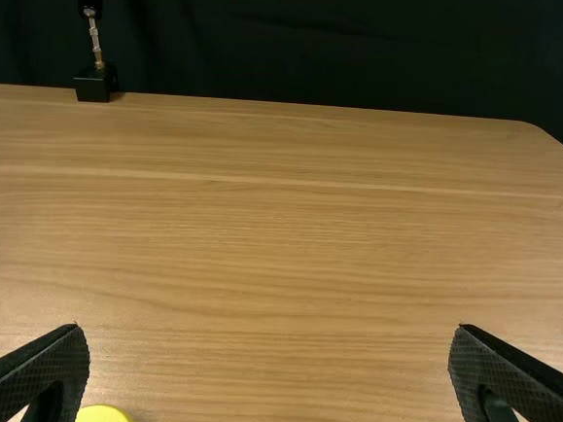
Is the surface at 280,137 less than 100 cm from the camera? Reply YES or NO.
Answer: YES
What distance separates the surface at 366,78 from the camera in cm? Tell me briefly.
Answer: It's 67.3 cm away.
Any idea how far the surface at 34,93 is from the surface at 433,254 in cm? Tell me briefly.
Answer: approx 58.5 cm
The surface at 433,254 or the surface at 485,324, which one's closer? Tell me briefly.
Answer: The nearer one is the surface at 485,324.
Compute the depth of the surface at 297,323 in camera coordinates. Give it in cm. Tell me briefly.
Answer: I'd say 27.3 cm.
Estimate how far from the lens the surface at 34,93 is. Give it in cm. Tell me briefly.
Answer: It's about 54.4 cm away.
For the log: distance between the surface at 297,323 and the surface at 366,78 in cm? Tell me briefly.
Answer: Best guess: 52.9 cm.
